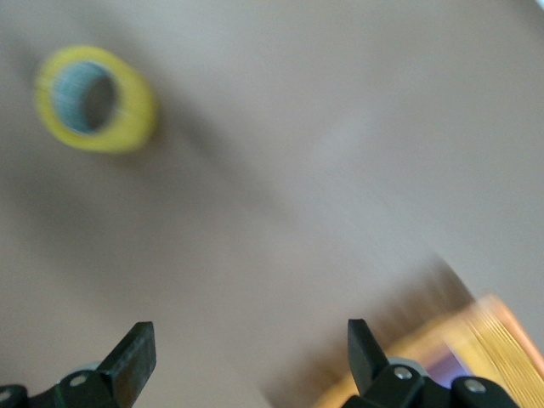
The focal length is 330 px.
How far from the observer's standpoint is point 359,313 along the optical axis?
402 mm

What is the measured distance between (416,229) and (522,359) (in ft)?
0.555

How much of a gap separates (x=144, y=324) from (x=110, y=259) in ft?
1.015

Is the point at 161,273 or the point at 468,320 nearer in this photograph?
the point at 468,320

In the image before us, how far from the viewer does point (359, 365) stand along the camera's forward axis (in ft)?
0.419

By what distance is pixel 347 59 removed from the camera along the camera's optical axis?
1.252ft

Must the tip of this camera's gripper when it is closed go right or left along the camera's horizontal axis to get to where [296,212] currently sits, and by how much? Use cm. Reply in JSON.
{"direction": "right", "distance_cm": 3.8}

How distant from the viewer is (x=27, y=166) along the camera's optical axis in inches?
15.92

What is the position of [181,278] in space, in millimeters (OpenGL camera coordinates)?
(-116, -91, -411)

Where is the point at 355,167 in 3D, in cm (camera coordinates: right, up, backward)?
(9.7, 4.5, -39.1)

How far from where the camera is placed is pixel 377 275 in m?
0.397

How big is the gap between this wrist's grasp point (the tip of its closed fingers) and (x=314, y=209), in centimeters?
24.7

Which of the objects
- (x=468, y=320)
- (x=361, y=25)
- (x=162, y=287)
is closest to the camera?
(x=468, y=320)

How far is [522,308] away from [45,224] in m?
0.595

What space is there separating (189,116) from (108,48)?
4.98 inches

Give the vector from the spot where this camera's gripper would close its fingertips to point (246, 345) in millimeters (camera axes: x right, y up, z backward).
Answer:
(-23, -117, -249)

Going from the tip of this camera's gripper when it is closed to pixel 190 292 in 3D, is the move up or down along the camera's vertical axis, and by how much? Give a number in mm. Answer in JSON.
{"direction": "down", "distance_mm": 50}

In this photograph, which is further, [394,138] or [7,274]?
[7,274]

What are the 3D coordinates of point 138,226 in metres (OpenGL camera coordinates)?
(-0.169, -0.026, -0.408)

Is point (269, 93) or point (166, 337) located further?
point (166, 337)

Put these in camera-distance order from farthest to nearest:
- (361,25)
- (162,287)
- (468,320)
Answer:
(162,287) → (361,25) → (468,320)

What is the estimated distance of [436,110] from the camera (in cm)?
38.1

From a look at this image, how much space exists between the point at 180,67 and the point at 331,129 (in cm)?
19.5

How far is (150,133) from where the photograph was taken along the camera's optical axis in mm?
397

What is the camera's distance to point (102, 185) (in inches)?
15.94

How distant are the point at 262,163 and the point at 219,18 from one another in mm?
177

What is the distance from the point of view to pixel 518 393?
383mm
